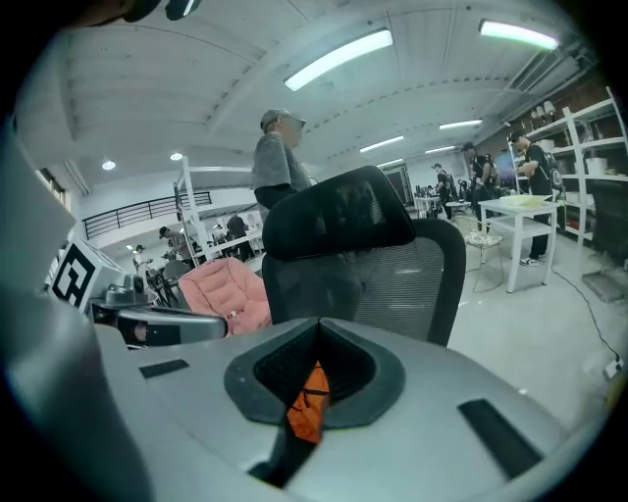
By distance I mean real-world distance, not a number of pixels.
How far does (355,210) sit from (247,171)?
1964 millimetres

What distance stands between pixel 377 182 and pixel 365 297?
250mm

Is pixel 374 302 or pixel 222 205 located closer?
pixel 374 302

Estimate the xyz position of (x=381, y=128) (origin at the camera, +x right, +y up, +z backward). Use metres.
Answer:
(1.694, 3.058, -3.065)

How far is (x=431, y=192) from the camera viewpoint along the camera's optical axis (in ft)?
13.60

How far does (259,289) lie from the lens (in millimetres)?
1333

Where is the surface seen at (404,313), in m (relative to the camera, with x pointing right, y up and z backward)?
(0.192, -0.145, -0.276)

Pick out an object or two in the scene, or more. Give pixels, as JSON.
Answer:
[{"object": "orange bag", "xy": [309, 407]}]

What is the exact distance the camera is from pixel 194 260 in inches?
61.07

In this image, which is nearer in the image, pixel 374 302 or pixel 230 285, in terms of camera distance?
pixel 374 302

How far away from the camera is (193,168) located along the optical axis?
116.0 centimetres

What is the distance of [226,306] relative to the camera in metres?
1.20

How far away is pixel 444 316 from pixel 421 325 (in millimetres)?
54

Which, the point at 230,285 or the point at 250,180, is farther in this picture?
the point at 250,180

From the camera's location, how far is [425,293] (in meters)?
0.25

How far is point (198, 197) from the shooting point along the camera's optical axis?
6099 mm

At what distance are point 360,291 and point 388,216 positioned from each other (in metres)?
0.19

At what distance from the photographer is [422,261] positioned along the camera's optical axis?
25.6 cm
